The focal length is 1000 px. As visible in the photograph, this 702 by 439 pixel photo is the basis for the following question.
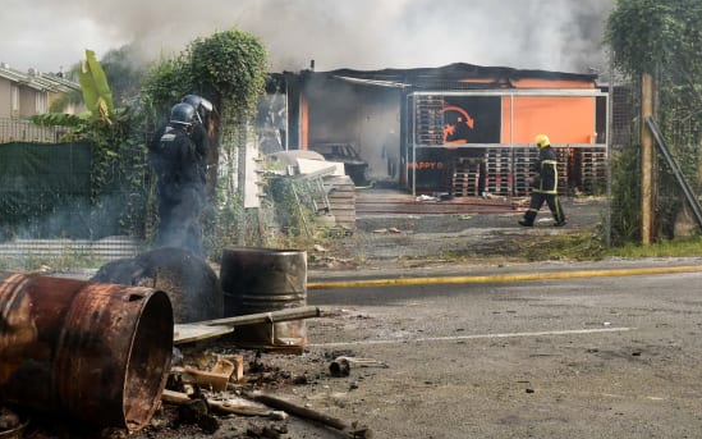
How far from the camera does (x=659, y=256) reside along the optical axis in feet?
42.4

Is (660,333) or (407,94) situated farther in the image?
(407,94)

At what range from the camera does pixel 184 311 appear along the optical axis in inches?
267

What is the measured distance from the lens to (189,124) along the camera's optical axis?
768cm

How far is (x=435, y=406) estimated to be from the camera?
17.9 feet

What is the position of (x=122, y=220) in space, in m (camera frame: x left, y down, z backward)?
(3.00, 0.02, -12.87)

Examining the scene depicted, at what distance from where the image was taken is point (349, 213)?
17311 millimetres

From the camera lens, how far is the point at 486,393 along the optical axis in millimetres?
5761

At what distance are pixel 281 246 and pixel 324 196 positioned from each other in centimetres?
316

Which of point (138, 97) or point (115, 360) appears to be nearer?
point (115, 360)

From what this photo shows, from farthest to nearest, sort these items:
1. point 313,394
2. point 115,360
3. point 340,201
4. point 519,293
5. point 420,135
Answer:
1. point 420,135
2. point 340,201
3. point 519,293
4. point 313,394
5. point 115,360

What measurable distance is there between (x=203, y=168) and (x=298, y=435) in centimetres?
343

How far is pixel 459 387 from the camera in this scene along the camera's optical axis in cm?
590

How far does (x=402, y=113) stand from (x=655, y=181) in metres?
18.0

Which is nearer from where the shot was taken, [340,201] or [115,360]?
[115,360]

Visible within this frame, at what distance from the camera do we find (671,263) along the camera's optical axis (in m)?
12.2

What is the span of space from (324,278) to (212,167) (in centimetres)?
177

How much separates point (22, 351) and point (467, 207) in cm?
1814

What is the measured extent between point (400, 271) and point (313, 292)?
6.94 ft

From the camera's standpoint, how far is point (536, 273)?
453 inches

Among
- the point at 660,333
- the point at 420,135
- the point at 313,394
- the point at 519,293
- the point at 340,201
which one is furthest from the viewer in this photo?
the point at 420,135

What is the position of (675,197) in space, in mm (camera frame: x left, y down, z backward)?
(-4367, -304, -13958)

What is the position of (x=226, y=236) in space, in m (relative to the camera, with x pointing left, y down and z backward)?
(1.63, 0.22, -13.01)
